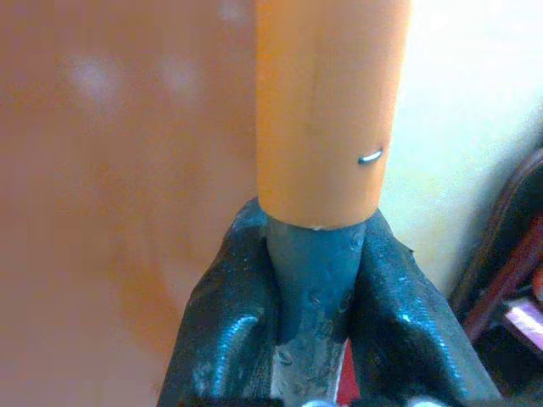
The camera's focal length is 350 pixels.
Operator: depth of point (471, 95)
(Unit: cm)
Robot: 53.9 cm
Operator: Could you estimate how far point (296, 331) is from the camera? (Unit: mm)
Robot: 74 mm
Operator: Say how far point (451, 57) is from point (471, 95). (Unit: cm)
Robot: 9.8 cm
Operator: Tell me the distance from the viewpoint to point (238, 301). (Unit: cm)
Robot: 6.1 cm
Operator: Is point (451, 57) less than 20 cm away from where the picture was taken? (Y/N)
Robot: N
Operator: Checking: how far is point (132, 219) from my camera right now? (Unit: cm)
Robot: 39.1 cm
